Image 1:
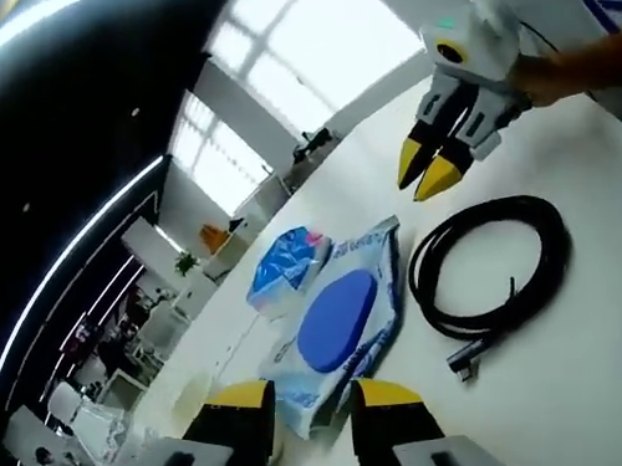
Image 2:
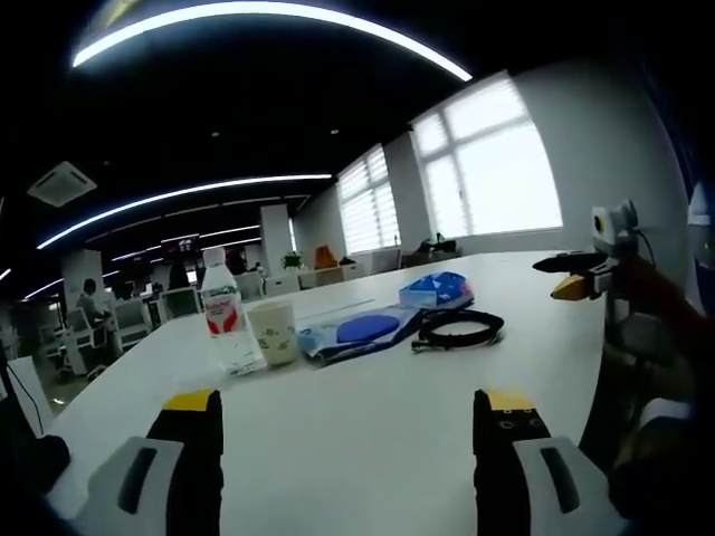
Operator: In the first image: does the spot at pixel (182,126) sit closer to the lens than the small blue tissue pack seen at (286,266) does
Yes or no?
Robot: no
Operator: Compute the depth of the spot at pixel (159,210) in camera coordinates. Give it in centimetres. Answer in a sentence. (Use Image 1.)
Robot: The scene depth at the spot at pixel (159,210) is 515 cm.
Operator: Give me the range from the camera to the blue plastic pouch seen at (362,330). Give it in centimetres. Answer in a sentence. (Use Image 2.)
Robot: Looking through the camera, the blue plastic pouch seen at (362,330) is about 37 cm away.
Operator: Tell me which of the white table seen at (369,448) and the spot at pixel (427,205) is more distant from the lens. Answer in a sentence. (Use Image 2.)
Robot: From the camera's viewpoint, the farther of the white table seen at (369,448) and the spot at pixel (427,205) is the spot at pixel (427,205).
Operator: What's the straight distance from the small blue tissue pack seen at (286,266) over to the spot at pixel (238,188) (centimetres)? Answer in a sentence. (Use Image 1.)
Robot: From the small blue tissue pack seen at (286,266) to the spot at pixel (238,188) it is 386 cm.
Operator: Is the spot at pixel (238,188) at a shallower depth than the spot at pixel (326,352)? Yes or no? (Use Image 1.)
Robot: no
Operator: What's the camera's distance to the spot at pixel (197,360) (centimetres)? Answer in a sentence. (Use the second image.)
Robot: The spot at pixel (197,360) sits 35 cm from the camera.
